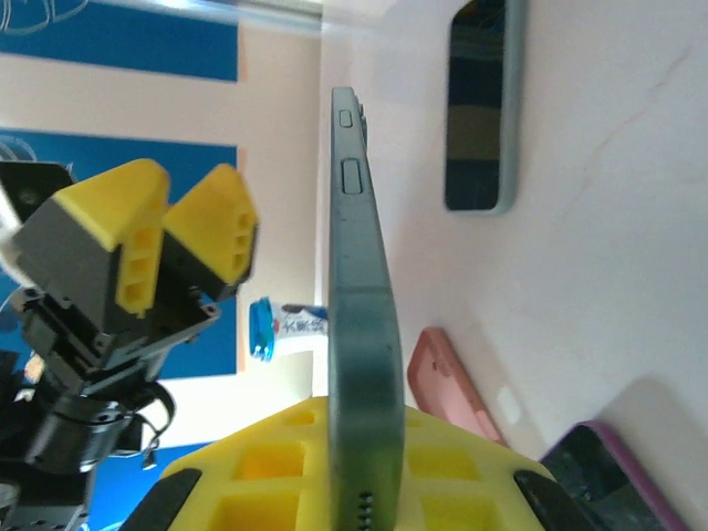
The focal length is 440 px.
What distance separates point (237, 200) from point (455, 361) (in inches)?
8.00

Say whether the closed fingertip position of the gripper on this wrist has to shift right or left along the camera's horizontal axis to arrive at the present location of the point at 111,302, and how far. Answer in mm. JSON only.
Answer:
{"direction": "left", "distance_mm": 97}

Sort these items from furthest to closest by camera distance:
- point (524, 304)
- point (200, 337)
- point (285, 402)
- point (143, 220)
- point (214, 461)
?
1. point (285, 402)
2. point (200, 337)
3. point (524, 304)
4. point (143, 220)
5. point (214, 461)

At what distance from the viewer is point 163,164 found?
0.73 meters

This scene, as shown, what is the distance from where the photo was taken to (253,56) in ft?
2.49

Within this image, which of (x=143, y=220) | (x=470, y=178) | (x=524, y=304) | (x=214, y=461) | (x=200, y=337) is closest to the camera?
(x=214, y=461)

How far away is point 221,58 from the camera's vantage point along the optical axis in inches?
29.22

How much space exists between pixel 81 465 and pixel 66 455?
13mm

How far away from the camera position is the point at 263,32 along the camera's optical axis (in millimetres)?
761

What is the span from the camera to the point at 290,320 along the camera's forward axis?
2.087 feet

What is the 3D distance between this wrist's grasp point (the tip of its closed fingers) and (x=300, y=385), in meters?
0.78

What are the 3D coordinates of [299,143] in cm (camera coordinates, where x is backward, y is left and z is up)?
(-80.1, 9.7, 22.5)

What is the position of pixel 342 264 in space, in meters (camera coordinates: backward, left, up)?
(-0.070, 0.002, 0.000)

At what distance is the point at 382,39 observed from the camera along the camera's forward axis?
1.565 feet

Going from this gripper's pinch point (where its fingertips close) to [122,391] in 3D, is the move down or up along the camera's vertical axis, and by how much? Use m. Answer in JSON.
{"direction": "down", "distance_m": 0.034}

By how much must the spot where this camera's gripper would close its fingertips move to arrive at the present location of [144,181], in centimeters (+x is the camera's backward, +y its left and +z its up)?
(-8.2, 8.6, 6.8)

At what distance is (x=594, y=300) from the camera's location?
8.62 inches

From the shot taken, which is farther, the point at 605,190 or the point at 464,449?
the point at 605,190

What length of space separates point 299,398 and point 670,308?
0.74 m

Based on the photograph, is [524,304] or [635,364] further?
[524,304]

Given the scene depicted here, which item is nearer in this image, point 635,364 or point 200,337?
point 635,364

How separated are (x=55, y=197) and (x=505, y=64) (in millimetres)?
253

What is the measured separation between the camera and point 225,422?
79.8 cm

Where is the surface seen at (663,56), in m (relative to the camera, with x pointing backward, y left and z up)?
(-0.186, -0.134, 0.090)

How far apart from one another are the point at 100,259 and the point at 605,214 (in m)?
0.23

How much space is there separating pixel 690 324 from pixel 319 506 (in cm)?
18.2

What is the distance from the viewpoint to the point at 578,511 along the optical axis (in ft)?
0.18
